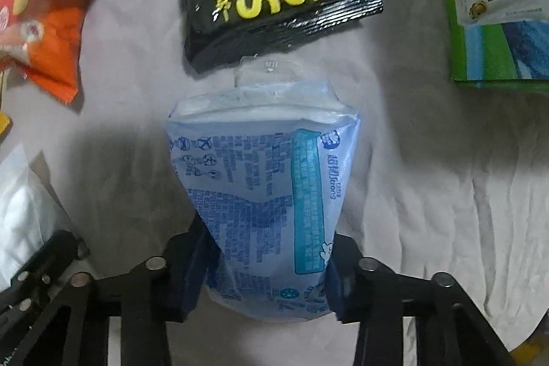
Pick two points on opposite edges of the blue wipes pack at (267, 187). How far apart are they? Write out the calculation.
True size ≈ 5.7 cm
Edges: (176, 173), (344, 200)
Size in the image = √((344 − 176)² + (200 − 173)²) = 170 px
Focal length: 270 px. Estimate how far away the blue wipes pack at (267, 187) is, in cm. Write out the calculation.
Distance = focal length × true size / size in the image = 270 × 5.7 / 170 = 9.1 cm
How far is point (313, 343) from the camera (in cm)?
13.9
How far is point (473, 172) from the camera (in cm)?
11.8
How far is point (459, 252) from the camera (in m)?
0.13
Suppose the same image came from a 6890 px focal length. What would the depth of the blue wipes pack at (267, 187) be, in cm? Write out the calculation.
Distance = focal length × true size / size in the image = 6890 × 5.7 / 170 = 231.0 cm
